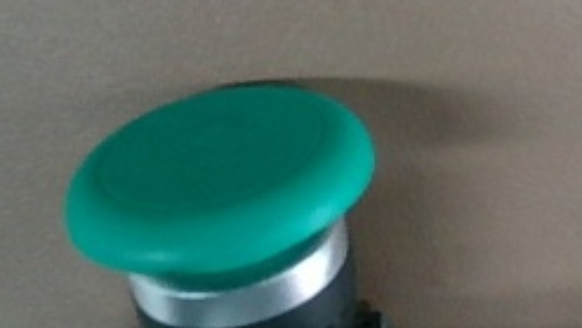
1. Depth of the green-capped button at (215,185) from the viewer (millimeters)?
111 mm
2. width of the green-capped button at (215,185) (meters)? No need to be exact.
0.04 m
